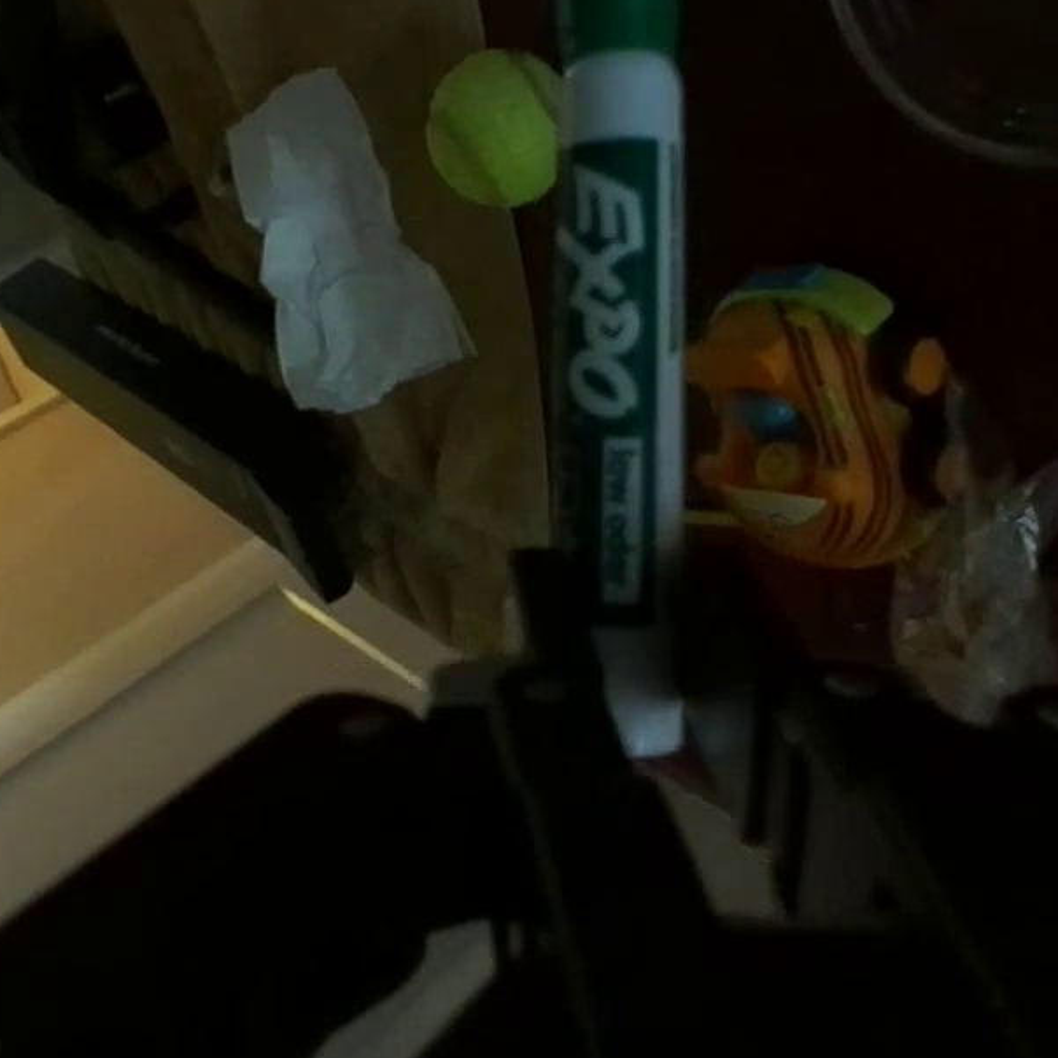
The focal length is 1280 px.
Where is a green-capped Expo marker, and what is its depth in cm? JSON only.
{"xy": [620, 296], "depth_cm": 15.8}
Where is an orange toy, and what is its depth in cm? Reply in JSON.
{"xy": [832, 438], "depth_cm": 46.3}
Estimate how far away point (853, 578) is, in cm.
57.0
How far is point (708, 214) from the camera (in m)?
0.523
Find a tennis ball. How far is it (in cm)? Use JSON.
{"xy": [487, 128], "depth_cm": 51.0}
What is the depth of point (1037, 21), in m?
0.380
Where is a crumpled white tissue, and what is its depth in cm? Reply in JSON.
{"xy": [342, 263], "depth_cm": 67.3}
